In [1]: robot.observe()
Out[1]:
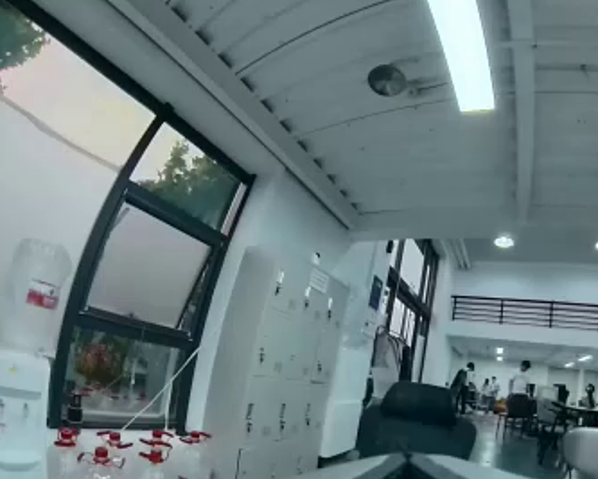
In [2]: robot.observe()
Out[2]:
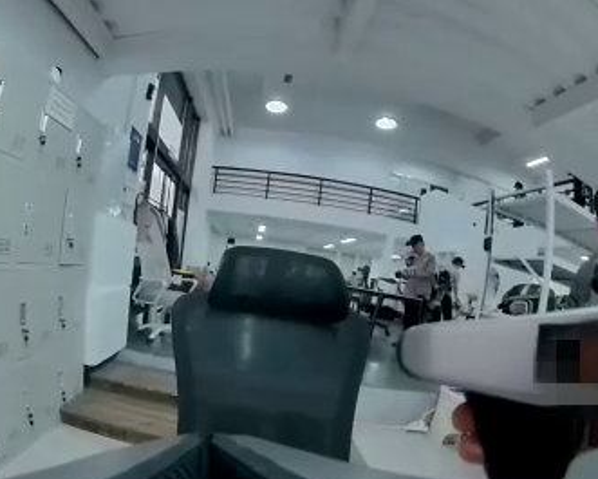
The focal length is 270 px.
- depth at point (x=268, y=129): 6.46 m
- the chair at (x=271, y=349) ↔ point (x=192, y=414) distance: 0.25 m
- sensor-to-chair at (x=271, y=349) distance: 0.63 m
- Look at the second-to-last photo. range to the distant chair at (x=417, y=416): 0.90 m
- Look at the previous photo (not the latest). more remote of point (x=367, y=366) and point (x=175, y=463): Point (x=367, y=366)
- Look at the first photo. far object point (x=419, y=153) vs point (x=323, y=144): Point (x=323, y=144)
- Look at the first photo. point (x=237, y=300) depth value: 2.00 m
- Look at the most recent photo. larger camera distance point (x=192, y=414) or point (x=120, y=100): Point (x=120, y=100)
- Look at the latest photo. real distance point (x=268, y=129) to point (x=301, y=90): 1.19 m
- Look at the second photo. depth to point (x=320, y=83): 5.55 m
